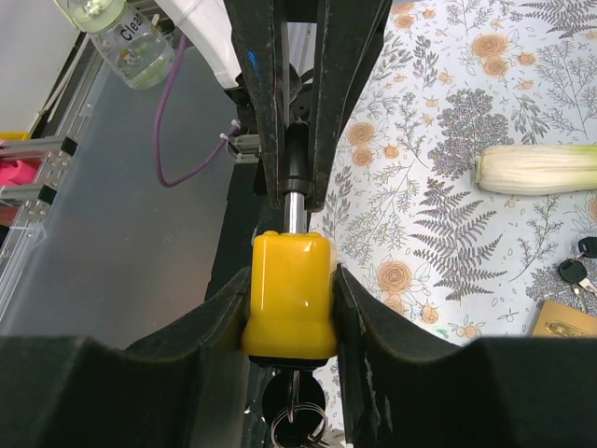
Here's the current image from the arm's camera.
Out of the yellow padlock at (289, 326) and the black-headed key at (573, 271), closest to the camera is the yellow padlock.
